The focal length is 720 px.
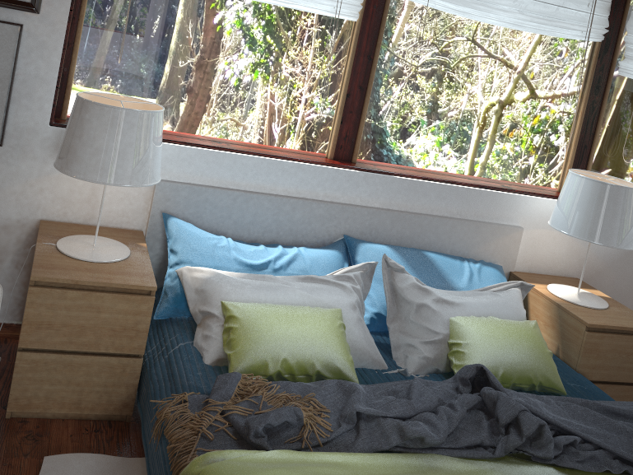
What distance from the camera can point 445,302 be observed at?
10.0 ft

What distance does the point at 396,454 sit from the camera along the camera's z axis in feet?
7.31

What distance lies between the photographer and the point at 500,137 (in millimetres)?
3752

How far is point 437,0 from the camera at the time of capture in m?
3.36

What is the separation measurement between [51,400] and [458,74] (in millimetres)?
2324

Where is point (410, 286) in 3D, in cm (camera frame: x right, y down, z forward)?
(38, 19, 308)

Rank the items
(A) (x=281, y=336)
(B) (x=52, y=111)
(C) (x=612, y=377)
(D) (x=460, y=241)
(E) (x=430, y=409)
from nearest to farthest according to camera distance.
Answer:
(E) (x=430, y=409), (A) (x=281, y=336), (B) (x=52, y=111), (C) (x=612, y=377), (D) (x=460, y=241)

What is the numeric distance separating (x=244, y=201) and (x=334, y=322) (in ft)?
2.51

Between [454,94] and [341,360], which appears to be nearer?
[341,360]

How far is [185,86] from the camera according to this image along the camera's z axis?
10.4 feet

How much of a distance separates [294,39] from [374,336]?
136cm

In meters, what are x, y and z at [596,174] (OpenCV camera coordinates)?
(1.39, -0.31, 3.63)

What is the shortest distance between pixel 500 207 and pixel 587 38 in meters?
1.00

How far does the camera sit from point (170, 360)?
2.68 metres

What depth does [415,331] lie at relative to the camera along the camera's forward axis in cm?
302

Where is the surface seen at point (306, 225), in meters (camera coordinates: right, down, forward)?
(-0.05, -0.06, 3.37)

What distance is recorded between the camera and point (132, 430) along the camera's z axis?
2717 millimetres

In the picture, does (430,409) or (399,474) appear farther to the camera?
(430,409)

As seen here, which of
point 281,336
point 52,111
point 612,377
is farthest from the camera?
point 612,377

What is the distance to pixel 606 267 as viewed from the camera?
13.3 feet

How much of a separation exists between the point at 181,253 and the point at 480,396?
1245mm

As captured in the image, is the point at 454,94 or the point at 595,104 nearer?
the point at 454,94

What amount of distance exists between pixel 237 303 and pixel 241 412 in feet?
1.72
